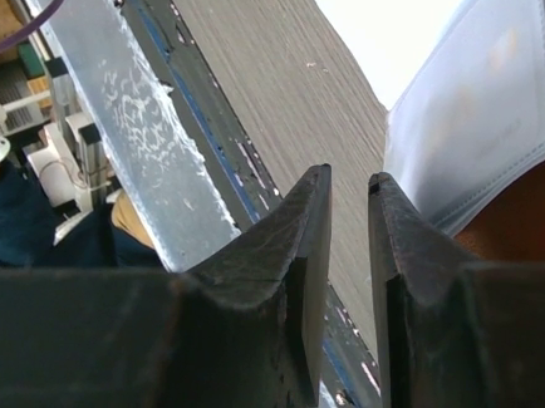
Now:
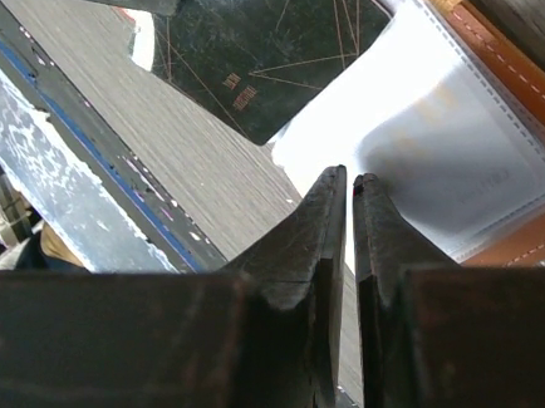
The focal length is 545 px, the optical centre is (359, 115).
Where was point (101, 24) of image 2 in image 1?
[259, 10]
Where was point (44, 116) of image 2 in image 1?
[166, 90]
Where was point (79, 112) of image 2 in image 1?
[204, 91]
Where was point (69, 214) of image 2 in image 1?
[155, 188]
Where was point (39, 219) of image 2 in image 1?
[117, 189]
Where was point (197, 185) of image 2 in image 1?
hidden
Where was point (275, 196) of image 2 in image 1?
hidden
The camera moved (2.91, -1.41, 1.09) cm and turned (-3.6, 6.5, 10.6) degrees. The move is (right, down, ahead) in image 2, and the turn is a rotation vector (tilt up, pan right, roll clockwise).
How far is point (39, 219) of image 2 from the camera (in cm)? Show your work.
In image 1: (117, 189)
Lens distortion: small
Without the rotation = (117, 189) rotated by (3.6, -6.5, -10.6) degrees = (58, 209)
Disparity in x = 58 - 39 = 19 px
Pixels from centre = 58 - 359 = -301 px
Depth = (focal length * move right - pixels from centre * move ahead) / disparity = (545 * 2.91 - (-301) * 1.09) / 19 = (1585.95 - (-328.09)) / 19 = 1914.04 / 19 = 100.7 cm
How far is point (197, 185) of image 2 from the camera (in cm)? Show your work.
In image 1: hidden, so can't triangulate
Depth ≈ 29.0 cm
